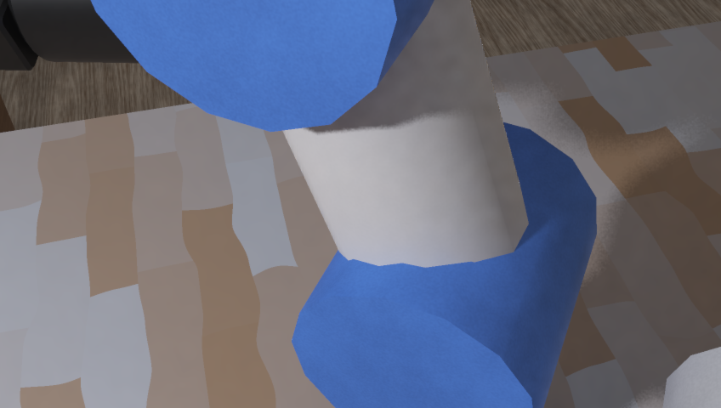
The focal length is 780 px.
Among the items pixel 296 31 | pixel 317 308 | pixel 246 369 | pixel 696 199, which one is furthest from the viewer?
pixel 696 199

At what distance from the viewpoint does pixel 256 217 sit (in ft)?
1.64

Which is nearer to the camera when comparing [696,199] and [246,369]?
[246,369]

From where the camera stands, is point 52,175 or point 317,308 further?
point 52,175

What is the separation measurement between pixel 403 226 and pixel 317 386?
77 millimetres

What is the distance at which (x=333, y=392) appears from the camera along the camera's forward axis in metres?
0.25

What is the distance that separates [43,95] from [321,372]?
189.4 centimetres

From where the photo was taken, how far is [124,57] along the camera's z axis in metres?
0.29

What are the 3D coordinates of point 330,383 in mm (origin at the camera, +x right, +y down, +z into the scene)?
(-10, 58, 251)

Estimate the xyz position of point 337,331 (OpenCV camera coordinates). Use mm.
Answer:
(-7, 38, 229)

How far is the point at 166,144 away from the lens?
21.74 inches

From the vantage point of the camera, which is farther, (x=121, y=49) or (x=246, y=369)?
(x=246, y=369)

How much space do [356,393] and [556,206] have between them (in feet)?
0.28

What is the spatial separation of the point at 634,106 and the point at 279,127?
460 mm

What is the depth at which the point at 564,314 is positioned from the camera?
0.24m

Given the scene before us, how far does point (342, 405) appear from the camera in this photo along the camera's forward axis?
25.8 centimetres

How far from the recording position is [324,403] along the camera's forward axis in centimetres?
40.6

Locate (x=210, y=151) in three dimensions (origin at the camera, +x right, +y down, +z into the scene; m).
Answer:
(-0.105, -0.037, 0.546)

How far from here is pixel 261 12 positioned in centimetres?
15.9

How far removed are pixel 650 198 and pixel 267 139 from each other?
264 millimetres

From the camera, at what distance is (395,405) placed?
24.3 centimetres

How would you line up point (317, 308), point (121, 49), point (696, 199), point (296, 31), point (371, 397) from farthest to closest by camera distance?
point (696, 199) > point (121, 49) > point (371, 397) > point (317, 308) > point (296, 31)

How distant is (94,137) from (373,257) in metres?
0.40
